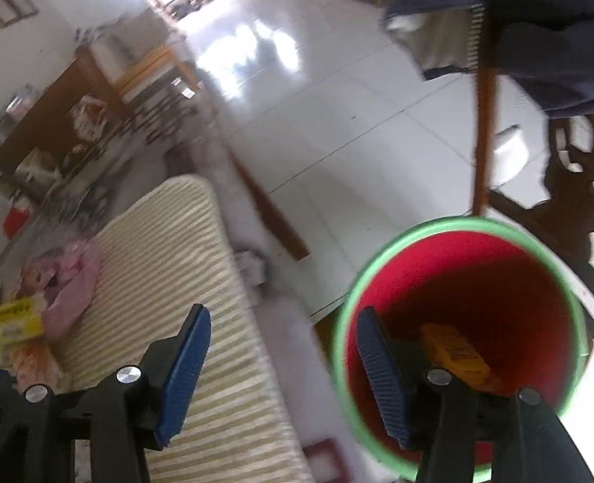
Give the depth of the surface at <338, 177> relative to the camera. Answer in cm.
~130.1 cm.
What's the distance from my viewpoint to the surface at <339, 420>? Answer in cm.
~21.1 cm.
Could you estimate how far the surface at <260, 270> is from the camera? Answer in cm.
~29.3 cm.
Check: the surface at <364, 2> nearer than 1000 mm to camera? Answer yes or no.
No.
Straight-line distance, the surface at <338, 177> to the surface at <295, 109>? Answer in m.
~0.612 m.
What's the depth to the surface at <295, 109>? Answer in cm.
~167.4 cm.
